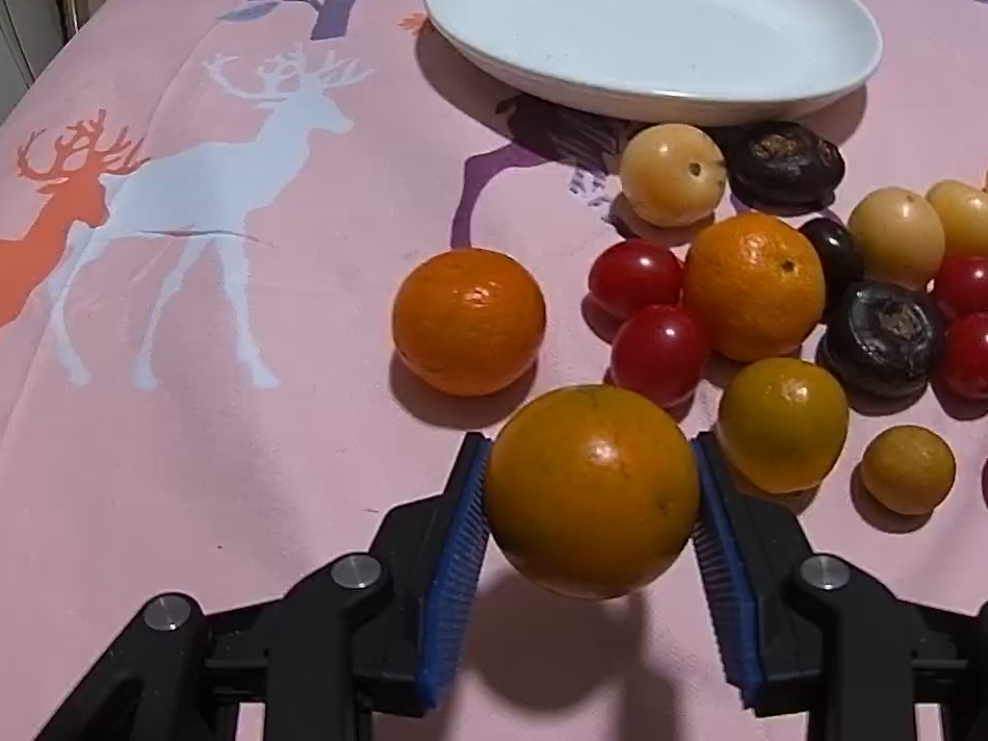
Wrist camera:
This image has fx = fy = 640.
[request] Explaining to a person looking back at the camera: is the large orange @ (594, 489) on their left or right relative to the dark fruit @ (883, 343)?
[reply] right
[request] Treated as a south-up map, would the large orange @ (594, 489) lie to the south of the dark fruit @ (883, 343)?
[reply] no
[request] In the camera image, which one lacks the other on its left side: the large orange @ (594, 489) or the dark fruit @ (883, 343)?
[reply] the large orange
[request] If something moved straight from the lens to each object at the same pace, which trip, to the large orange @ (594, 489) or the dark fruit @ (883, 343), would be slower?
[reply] the dark fruit
